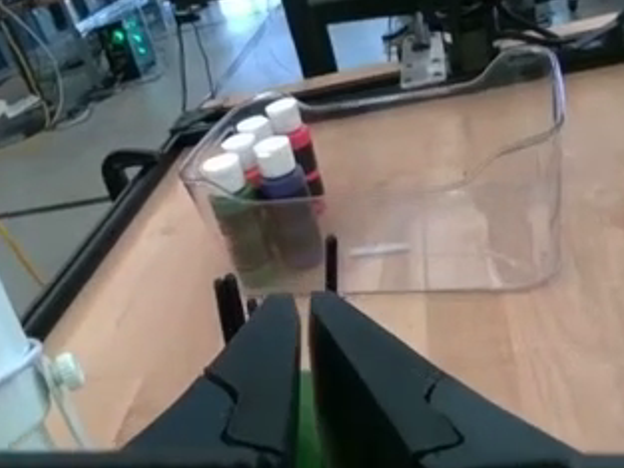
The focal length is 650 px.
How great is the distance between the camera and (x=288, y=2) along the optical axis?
3.907ft

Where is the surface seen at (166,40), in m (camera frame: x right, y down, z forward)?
(-1.205, -1.594, 5.155)

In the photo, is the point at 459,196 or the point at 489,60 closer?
the point at 459,196

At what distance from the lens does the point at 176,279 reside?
0.541m

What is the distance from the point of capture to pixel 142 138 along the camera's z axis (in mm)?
3576

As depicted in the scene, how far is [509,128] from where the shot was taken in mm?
630

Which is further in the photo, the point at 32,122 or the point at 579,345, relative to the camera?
the point at 32,122

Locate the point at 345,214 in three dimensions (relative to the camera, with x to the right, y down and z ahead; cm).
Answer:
(2.0, -1.3, 42.4)

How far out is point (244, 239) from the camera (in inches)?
18.29

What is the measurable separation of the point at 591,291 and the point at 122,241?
41.8 cm

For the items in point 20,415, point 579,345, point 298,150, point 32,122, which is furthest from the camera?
point 32,122

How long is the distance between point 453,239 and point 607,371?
11.2 centimetres

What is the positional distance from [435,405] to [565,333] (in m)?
0.344

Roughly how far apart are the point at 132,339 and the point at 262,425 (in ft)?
1.446

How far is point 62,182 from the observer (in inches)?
129.60

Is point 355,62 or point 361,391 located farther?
point 355,62

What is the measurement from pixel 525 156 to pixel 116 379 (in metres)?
0.303

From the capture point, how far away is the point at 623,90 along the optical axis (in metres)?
0.643

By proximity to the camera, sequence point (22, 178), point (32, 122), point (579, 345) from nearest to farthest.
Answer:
point (579, 345) < point (22, 178) < point (32, 122)

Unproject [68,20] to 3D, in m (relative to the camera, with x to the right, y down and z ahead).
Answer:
(-1.829, -1.603, 4.600)

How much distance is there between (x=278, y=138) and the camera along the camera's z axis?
47.6 centimetres

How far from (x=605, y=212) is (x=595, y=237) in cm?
3.2

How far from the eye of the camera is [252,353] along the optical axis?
0.268 feet
